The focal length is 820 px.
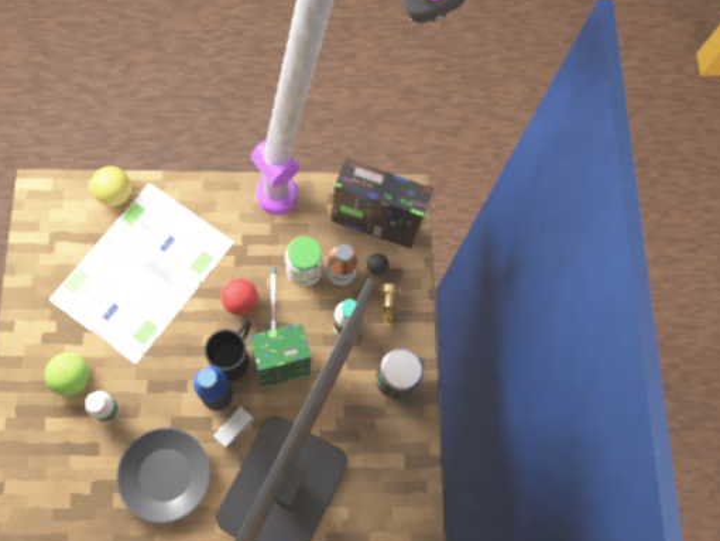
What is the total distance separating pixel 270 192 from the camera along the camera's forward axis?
61.85 inches

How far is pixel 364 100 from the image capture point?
2700 millimetres

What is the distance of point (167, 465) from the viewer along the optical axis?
57.86 inches

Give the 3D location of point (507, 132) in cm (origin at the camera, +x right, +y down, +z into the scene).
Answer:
(48.0, -45.1, 270.2)

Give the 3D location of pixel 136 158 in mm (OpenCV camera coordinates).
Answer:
(-707, -352, 2581)

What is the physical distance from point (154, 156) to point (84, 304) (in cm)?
112.8

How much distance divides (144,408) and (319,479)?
0.345 metres

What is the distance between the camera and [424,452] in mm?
1514

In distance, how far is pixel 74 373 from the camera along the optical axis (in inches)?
56.94

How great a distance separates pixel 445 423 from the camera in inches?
91.80

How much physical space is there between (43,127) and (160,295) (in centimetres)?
130.1

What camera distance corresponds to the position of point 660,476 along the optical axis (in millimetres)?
959

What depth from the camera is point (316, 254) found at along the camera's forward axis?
1.497 meters

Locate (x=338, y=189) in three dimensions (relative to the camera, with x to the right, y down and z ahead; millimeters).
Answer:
(-40, -145, 1483)

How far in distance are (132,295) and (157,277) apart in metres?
0.059

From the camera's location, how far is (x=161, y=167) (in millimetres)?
2578

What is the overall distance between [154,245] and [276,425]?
0.426 m
